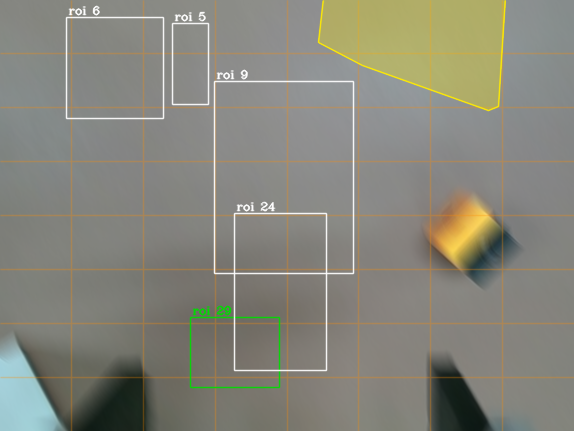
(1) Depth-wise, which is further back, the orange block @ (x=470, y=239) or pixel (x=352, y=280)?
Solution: pixel (x=352, y=280)
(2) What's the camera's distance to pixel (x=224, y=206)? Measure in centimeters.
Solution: 65.0
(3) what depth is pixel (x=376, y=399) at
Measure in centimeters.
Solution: 67.6
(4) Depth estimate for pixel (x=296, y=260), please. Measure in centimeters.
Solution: 65.4
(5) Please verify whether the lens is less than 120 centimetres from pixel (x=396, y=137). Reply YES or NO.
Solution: YES
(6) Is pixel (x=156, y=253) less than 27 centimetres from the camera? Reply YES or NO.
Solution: NO
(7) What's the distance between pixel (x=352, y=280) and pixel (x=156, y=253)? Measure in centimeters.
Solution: 26.9
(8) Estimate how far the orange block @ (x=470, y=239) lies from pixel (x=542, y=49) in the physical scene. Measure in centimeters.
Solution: 26.6
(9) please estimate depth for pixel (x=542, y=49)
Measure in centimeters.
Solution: 58.3
